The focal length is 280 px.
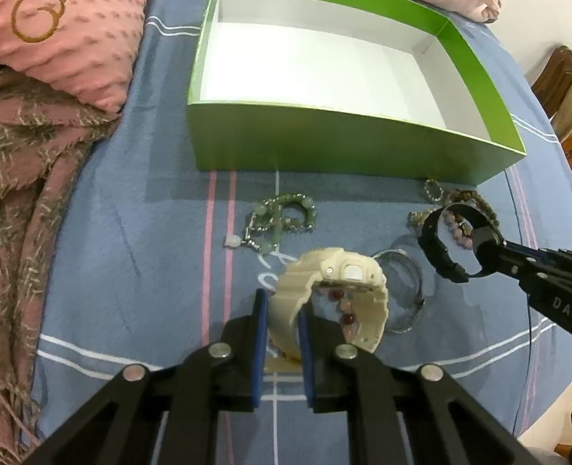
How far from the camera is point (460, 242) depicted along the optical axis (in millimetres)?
222

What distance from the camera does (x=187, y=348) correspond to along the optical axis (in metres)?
0.16

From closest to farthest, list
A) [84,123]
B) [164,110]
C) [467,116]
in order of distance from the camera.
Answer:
[84,123] → [164,110] → [467,116]

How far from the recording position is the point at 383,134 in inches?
6.31

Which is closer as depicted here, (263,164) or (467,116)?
(263,164)

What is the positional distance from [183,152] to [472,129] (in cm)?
28.9

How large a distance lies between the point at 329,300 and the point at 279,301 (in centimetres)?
7.6

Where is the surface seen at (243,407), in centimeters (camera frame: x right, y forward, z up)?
(-1.2, 6.7, -4.9)

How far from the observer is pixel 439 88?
0.27m

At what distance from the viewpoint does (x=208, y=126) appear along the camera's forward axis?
141 millimetres

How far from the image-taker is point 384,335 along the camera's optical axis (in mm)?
185

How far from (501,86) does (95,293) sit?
63.7 cm

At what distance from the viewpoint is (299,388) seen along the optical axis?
0.539 ft

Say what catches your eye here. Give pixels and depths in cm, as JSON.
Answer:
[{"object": "open green cardboard box", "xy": [326, 142], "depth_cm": 16.7}, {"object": "blue striped bedsheet", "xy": [135, 219], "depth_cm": 17.1}, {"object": "chunky cream plastic watch", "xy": [329, 297], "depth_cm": 18.5}]

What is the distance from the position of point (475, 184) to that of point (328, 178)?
0.17m

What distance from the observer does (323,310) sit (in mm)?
182

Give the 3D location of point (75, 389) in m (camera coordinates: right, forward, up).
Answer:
(-0.144, 0.129, -0.110)

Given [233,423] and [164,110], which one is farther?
[164,110]
